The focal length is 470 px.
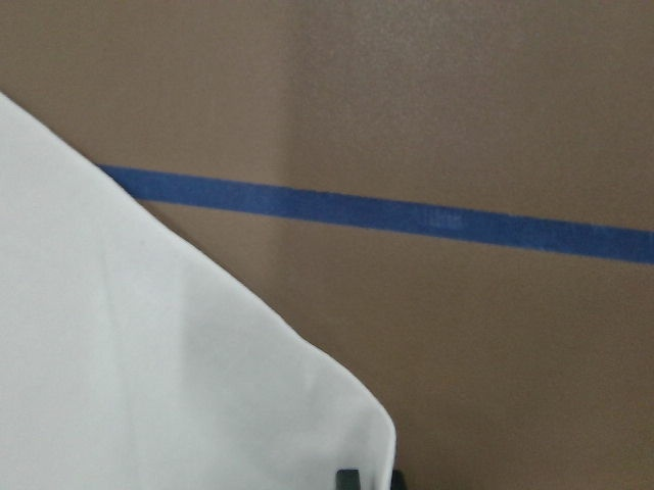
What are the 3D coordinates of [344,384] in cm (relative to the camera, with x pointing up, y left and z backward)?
(-4.5, -0.5, -15.2)

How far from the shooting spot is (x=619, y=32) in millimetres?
145

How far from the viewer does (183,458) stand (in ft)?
0.515

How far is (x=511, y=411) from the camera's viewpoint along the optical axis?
15.0 cm

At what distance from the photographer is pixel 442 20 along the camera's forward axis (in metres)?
0.149

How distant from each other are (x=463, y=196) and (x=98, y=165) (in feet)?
0.394

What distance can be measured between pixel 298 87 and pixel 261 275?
62 millimetres

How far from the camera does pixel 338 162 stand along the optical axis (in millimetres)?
152

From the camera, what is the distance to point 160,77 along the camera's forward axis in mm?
155

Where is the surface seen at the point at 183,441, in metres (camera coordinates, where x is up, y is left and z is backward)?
(-0.066, 0.048, -0.157)

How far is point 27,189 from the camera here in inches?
6.26

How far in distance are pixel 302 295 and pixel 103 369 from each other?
0.072 meters

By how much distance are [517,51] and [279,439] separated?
0.146 m

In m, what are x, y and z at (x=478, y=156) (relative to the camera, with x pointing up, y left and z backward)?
(0.027, -0.047, -0.149)

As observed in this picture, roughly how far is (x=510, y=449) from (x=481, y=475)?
0.012 m

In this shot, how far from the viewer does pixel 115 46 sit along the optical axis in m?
0.156

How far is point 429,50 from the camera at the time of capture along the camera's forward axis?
149 millimetres

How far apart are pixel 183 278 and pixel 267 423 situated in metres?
0.055
